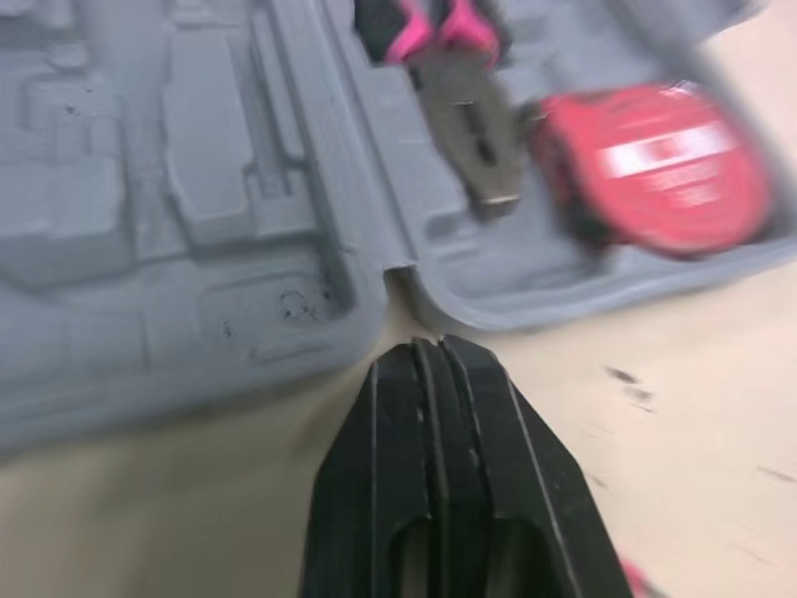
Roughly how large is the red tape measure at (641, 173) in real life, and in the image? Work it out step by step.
Physical span: about 6.0 cm
Edges: (550, 184), (758, 160)
Apparent span = sqrt((758 - 550)^2 + (184 - 160)^2) = 209 px
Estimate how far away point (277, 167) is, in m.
0.116
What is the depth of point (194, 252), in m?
0.106
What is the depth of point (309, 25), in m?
0.129
